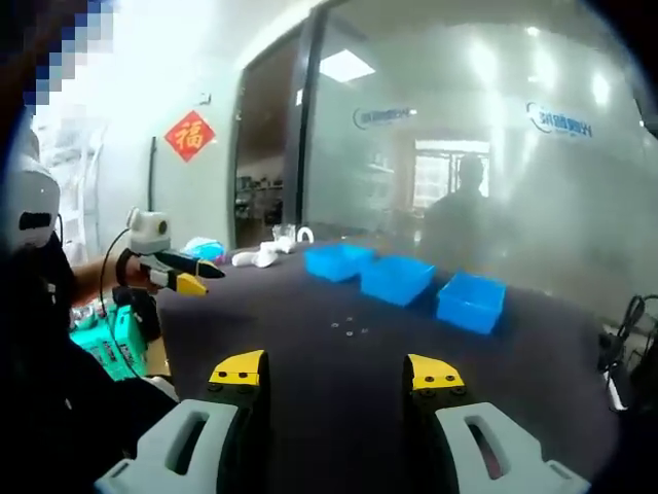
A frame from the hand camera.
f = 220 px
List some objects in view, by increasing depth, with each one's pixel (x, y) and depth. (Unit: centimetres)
- blue plastic bin: [469, 287], 42.0 cm
- blue plastic bin: [337, 262], 49.7 cm
- blue plastic bin: [388, 260], 53.8 cm
- white plastic object: [241, 258], 56.6 cm
- white plastic object: [264, 258], 58.8 cm

